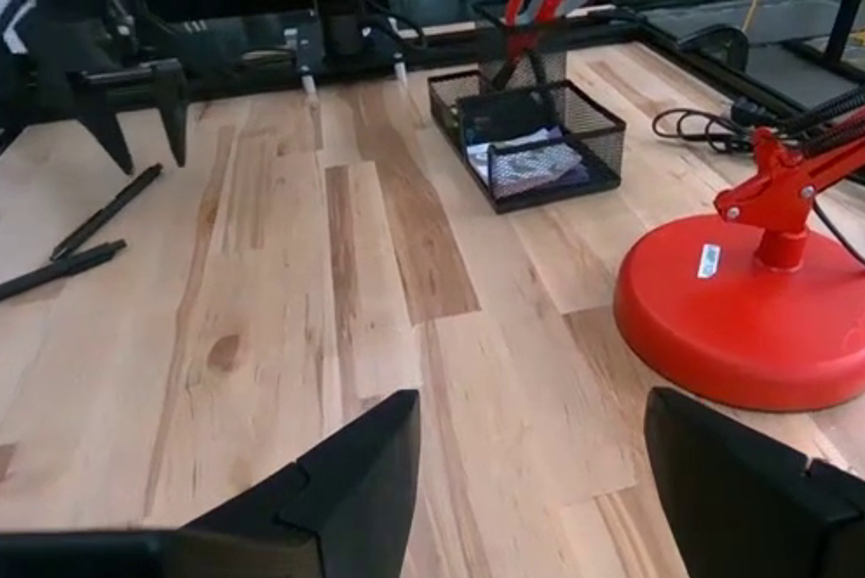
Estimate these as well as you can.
To aim directly at the white-grey patterned packet at (x=531, y=165), the end effector must shift, in its own camera frame, up.
The remaining forward travel before the fingers are even with the white-grey patterned packet at (x=531, y=165) is 0.34 m.
